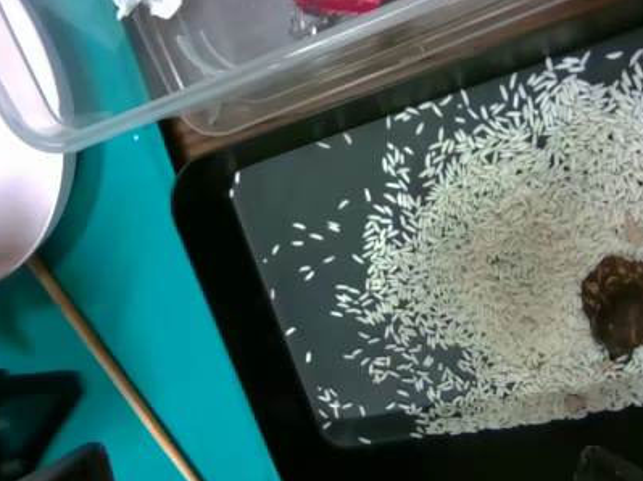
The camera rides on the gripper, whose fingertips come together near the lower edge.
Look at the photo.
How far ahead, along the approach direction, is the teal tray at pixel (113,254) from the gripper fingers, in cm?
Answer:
20.5 centimetres
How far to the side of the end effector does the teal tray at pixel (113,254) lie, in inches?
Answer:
5.2 inches to the left
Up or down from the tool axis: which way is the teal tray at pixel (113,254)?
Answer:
down
